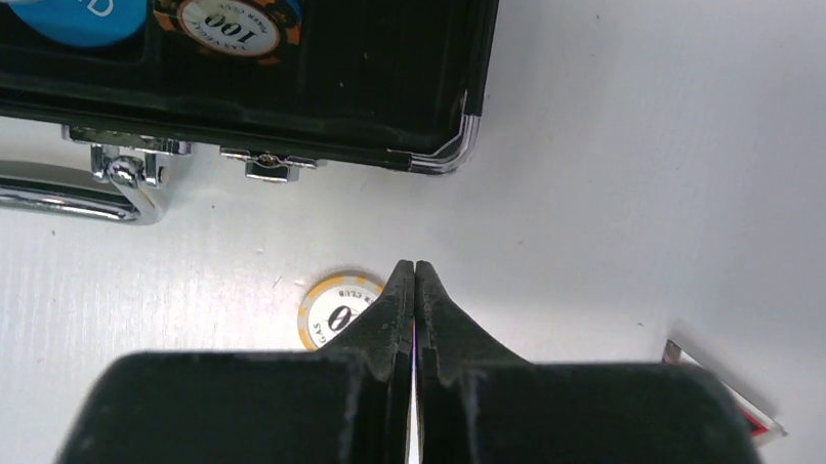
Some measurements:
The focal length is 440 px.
For alignment with the blue button seen at [88, 17], the direction of travel is left.
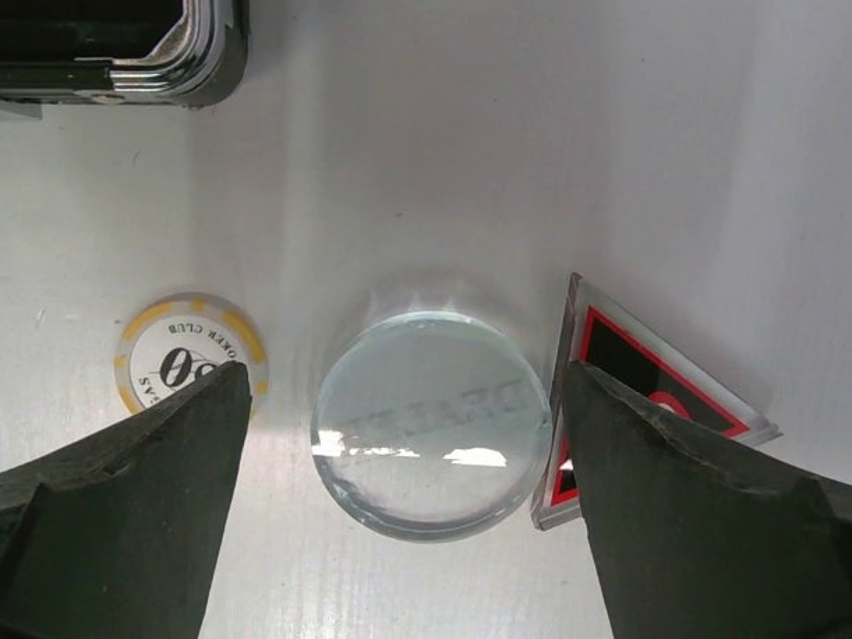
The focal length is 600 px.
For alignment with the yellow-edged white poker chip, the direction of travel is left.
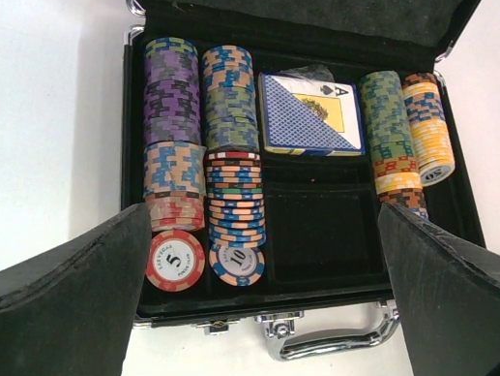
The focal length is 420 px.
For alignment with the metal handle seen at [329, 341], the direction of travel is right.
